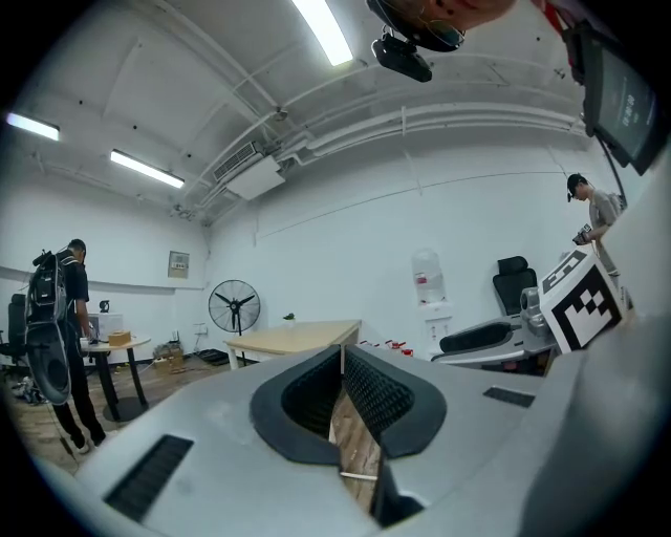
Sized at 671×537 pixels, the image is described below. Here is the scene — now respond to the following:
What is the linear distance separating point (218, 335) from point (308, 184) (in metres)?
3.31

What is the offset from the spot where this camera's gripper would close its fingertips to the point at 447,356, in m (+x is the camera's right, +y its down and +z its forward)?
(0.103, 0.038, 0.023)

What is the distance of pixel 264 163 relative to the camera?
1.73 metres

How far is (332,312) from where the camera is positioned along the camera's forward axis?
6.000 ft

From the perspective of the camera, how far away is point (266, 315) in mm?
2191

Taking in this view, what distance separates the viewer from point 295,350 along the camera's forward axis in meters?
0.86

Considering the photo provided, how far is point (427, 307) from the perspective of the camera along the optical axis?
1250mm

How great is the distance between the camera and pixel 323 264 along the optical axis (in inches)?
76.48

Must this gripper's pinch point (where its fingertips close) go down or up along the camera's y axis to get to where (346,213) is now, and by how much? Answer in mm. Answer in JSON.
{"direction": "up", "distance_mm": 735}

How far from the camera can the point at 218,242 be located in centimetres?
290.6

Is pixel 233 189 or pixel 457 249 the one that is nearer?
pixel 457 249

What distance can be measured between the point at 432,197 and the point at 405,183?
0.37m

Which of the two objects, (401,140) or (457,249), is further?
(401,140)

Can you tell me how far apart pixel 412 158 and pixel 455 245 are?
3.996 feet

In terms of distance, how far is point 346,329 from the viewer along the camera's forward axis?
4.172 ft

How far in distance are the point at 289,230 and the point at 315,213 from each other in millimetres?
452

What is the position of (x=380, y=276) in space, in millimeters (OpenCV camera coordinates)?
(433, 93, 1681)

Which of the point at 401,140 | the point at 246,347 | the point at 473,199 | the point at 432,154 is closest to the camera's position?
the point at 246,347

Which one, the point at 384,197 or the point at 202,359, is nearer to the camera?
the point at 384,197

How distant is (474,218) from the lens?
1.36 m

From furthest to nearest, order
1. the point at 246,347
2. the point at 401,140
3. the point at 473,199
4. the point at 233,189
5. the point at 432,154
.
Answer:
the point at 233,189 > the point at 401,140 > the point at 432,154 > the point at 473,199 > the point at 246,347

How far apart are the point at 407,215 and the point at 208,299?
4000 mm

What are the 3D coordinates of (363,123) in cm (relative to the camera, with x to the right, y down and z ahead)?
(24.4, -152.7, 131.3)

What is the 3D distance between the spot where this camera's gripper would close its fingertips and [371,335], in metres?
1.70

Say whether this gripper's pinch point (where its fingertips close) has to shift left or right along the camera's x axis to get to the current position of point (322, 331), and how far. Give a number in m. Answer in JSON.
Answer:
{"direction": "left", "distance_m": 0.160}

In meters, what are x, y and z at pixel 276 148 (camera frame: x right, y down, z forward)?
(-0.870, -1.633, 1.771)

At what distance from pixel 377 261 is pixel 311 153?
1.62 meters
